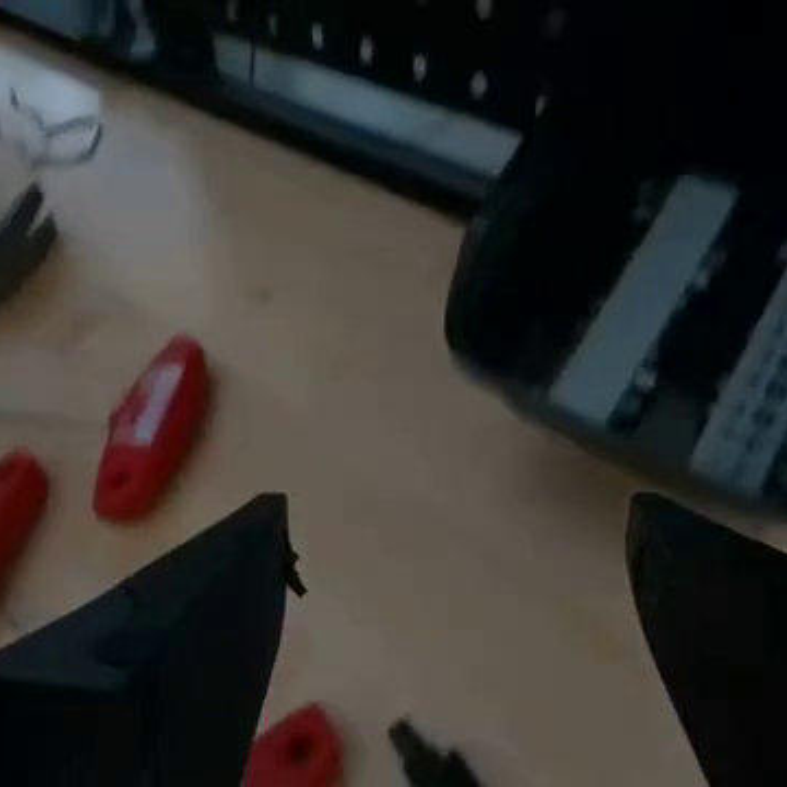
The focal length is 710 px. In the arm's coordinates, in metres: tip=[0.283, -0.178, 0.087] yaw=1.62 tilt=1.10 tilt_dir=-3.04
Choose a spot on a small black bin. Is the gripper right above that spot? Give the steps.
Small black bin: at (729, 285)
Where the gripper would land: (460, 726)
Offset right in the image ≈ 0.080 m
Offset up in the image ≈ 0.091 m
Image right, in the arm's axes = (cos(yaw), sin(yaw)) = (cos(1.62), sin(1.62)) = (-0.049, 0.999)
Image up, in the arm's axes = (-sin(yaw), cos(yaw)) = (-0.999, -0.049)
Move = offset right × image right + offset up × image up = 0.080 × (-0.049, 0.999) + 0.091 × (-0.999, -0.049) = (-0.095, 0.075) m
New position = tip + move = (0.283, -0.178) + (-0.095, 0.075) = (0.188, -0.103) m
Length of the move = √((-0.095)² + 0.075²) = 0.121 m
Lined up (within 0.02 m)? 0.121 ≥ 0.02, so no
